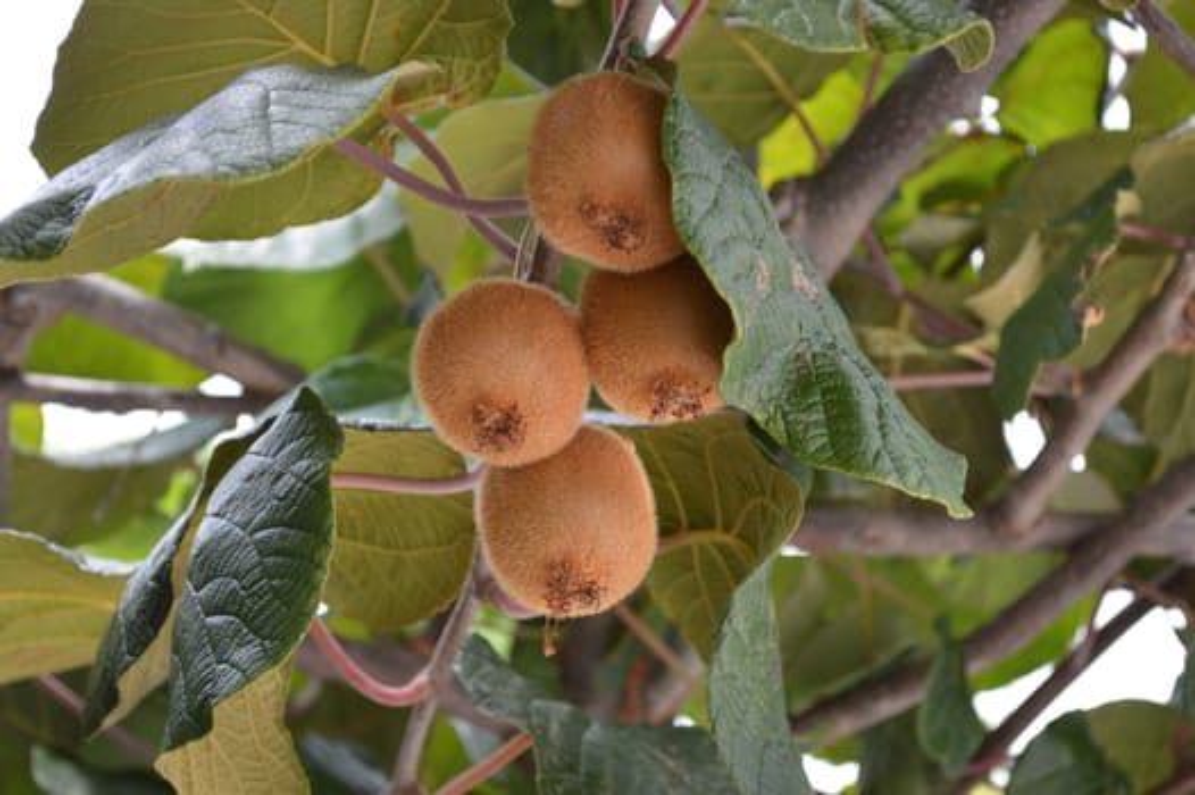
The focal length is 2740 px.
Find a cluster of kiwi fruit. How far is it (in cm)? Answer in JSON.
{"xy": [566, 350], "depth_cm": 80.2}
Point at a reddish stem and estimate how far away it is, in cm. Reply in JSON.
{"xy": [407, 482], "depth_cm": 89.9}
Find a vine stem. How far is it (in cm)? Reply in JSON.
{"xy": [439, 194], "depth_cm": 84.1}
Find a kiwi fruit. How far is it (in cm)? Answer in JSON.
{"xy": [603, 173], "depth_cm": 76.7}
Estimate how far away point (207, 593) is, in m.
0.759
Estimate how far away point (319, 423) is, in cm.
78.6
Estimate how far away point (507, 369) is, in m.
0.792
